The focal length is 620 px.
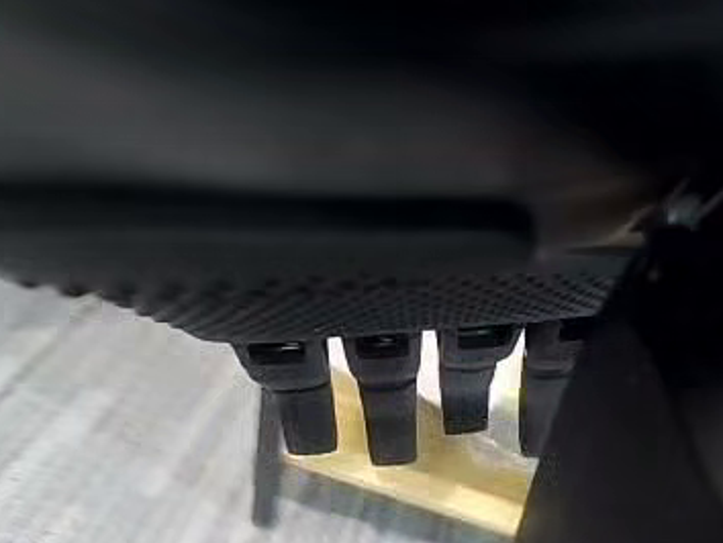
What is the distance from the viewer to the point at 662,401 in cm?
5.3

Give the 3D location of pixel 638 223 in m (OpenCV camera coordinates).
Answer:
(0.029, -0.005, 0.064)

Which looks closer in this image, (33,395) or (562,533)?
(562,533)

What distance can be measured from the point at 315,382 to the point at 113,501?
29.20 inches

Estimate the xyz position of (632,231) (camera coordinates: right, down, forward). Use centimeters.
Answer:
(2.9, -0.4, 6.5)

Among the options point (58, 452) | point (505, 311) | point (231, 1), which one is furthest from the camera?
point (58, 452)

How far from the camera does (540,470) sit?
71 mm

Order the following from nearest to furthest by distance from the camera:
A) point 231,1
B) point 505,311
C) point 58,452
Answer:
point 231,1, point 505,311, point 58,452

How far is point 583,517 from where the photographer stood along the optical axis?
60 mm

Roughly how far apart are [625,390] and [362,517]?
2.716 feet

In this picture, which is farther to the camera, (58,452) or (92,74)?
(58,452)

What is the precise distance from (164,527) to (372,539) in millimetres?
266

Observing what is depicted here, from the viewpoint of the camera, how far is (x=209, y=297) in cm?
7.7

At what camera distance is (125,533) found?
73.6 cm

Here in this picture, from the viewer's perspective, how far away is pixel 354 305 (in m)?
0.080

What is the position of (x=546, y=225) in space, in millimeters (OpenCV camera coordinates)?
(19, -5, 63)

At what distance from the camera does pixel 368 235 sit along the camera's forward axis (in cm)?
6.5

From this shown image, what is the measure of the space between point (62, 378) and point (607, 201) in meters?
0.958

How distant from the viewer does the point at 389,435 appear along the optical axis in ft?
0.518

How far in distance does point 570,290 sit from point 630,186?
0.061ft

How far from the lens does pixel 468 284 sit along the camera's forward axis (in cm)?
7.5

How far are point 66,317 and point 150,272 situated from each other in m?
1.016
